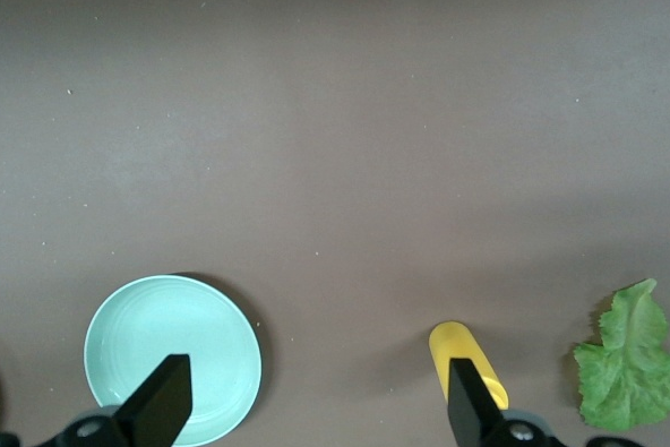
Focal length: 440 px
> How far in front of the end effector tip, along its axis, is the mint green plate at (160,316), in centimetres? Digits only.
31.9
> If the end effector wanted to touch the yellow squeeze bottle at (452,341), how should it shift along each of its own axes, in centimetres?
11.2 to the right, 10.3 down, 25.8 forward
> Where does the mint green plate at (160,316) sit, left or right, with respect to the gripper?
left
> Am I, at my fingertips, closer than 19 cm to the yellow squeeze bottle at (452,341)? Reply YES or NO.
NO
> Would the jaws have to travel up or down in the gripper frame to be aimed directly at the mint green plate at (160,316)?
down
